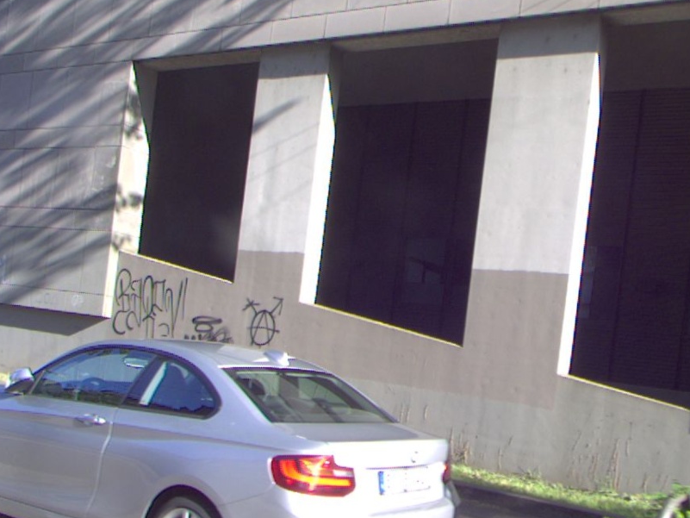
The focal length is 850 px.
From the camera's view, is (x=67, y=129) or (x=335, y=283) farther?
(x=335, y=283)

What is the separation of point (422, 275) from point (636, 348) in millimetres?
8414

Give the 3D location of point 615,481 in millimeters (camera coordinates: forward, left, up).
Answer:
(8557, -2859, -2252)

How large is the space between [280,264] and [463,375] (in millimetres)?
3319

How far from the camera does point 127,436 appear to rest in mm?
5091

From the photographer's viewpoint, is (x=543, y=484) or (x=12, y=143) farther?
(x=12, y=143)

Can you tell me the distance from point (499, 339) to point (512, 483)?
1.63 metres

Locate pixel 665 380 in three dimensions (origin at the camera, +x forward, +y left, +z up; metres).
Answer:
(14.91, -5.87, -2.11)

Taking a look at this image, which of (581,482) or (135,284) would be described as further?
(135,284)

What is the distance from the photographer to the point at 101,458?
5.16 m

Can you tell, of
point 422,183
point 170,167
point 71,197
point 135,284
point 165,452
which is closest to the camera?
point 165,452

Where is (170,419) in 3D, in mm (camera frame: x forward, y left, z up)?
(5024, 999, -900)

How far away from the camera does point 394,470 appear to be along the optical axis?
4.66 m

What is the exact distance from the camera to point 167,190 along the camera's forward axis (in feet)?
67.2

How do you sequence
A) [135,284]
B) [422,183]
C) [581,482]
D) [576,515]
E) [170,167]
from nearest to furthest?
[576,515], [581,482], [135,284], [422,183], [170,167]

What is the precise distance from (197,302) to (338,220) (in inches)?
304

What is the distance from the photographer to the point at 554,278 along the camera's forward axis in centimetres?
941

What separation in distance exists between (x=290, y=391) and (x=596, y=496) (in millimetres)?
4267

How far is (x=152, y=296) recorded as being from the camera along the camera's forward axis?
13.6 m

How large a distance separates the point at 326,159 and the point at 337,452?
7.89 metres

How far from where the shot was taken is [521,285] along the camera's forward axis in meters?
9.64

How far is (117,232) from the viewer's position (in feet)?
46.4

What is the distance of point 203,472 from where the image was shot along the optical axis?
4581 mm
